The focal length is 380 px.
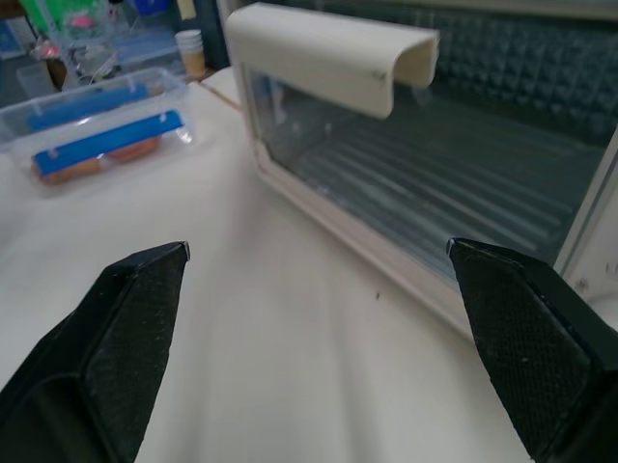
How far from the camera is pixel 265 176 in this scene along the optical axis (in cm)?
32.1

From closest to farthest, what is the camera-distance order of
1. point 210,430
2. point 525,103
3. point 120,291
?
point 120,291 < point 210,430 < point 525,103

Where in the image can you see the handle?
(333, 67)

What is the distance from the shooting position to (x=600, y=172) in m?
0.13

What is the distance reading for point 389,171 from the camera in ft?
1.12

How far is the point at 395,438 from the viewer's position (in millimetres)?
185

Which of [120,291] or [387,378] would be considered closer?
[120,291]

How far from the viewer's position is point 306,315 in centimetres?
24.6

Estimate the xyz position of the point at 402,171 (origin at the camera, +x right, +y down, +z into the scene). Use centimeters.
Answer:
(8.8, -5.4, 33.9)

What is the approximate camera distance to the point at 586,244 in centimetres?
14.2

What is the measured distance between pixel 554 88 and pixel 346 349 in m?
0.25

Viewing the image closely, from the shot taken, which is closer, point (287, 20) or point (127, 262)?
point (127, 262)

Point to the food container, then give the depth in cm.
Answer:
[101,146], 39.5 cm

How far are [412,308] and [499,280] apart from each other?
0.552 ft

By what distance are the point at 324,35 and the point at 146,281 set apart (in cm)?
14.6

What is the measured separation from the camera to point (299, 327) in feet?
0.79

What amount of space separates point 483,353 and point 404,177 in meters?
0.27

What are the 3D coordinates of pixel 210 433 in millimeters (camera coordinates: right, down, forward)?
(-48, 104, 196)

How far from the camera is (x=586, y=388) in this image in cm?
5.6
